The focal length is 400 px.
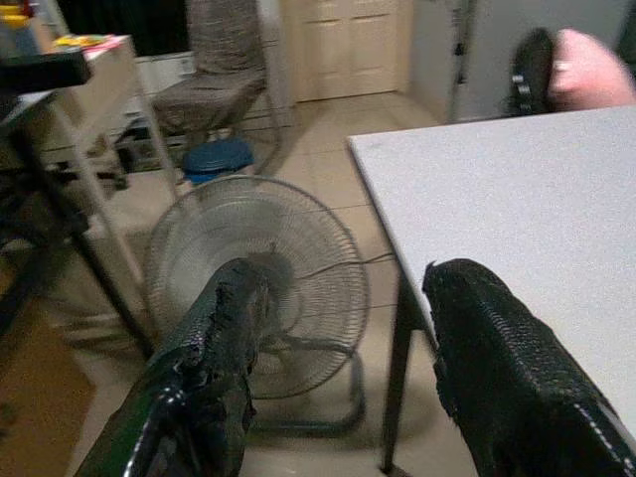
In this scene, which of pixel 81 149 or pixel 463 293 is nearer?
pixel 463 293

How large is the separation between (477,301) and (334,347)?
69.9 centimetres

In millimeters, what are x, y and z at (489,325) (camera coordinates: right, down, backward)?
(29, 15, -70)

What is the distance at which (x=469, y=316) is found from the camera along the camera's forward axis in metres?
0.07

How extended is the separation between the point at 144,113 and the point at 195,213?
0.61m

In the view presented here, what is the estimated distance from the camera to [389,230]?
30.6 cm

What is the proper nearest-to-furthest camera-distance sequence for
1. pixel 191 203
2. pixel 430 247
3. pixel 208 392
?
1. pixel 208 392
2. pixel 430 247
3. pixel 191 203

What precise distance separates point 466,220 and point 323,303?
0.47 meters

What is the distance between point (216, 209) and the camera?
75.4 cm

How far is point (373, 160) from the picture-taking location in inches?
15.66

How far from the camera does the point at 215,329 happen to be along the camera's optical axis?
6.9 cm

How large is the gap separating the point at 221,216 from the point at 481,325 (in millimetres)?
708

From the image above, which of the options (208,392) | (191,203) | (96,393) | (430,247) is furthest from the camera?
(96,393)

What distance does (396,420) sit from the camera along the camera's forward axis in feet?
2.16

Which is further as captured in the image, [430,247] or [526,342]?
[430,247]

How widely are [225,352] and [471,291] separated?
0.05m

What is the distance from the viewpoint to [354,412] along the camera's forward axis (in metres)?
0.87

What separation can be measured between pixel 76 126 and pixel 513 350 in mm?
925

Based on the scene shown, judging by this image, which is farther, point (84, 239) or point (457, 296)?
point (84, 239)

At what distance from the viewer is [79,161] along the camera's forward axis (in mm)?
798

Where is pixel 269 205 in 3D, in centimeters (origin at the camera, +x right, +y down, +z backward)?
(-8.8, -5.7, -72.7)

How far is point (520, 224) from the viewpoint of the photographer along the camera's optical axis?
0.980ft

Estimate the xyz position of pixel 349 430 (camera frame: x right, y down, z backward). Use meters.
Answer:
(0.064, 0.406, -0.849)
